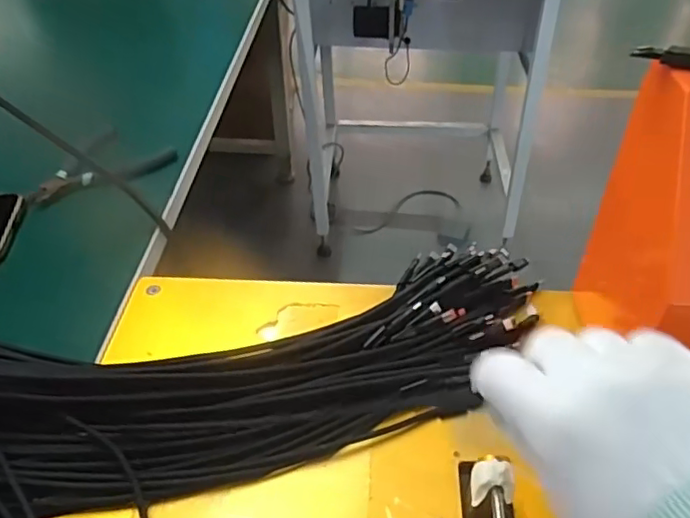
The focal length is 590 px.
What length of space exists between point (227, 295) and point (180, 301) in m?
0.03

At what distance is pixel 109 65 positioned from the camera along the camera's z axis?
1558mm

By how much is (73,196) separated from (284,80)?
1.17 metres

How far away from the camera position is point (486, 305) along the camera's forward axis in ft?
1.40

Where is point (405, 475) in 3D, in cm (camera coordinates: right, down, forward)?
(3.7, 13.1, 34.8)

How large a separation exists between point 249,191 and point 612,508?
1627mm

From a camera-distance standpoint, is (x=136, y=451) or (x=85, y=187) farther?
(x=85, y=187)

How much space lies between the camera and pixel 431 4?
1.36m

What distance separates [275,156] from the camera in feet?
5.78

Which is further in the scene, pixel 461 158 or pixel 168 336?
pixel 461 158

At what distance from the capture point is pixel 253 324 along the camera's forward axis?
17.27 inches

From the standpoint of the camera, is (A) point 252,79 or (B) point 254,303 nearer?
(B) point 254,303

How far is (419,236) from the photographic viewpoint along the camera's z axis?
164.9cm

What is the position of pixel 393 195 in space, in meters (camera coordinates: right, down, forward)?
(0.165, -0.205, 1.920)

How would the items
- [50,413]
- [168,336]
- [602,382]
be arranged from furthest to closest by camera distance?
[168,336]
[50,413]
[602,382]

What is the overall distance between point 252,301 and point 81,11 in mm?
1291

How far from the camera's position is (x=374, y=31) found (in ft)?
4.22

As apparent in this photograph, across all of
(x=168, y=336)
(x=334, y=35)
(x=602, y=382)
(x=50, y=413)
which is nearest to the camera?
(x=602, y=382)

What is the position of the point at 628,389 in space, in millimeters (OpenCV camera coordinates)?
(95, 44, 186)

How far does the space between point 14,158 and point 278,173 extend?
2.657 feet

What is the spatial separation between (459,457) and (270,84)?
1429 millimetres

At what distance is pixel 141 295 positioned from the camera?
1.507ft

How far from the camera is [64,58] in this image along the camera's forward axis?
1.52 metres
